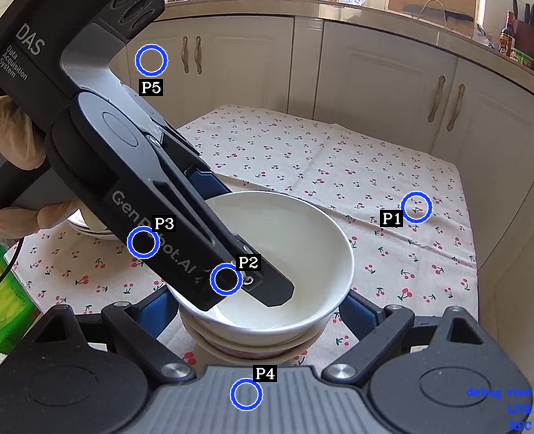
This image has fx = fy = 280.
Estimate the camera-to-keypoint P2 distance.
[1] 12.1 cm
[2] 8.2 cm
[2]
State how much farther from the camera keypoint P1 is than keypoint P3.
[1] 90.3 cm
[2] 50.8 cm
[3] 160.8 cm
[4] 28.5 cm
[4]
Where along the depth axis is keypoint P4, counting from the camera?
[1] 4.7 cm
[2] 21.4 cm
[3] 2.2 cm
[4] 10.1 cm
[1]
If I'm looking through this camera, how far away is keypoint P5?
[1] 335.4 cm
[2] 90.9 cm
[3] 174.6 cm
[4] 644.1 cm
[2]
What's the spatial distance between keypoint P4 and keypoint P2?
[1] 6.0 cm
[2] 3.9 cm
[2]
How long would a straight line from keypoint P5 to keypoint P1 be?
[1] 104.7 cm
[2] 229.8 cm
[1]
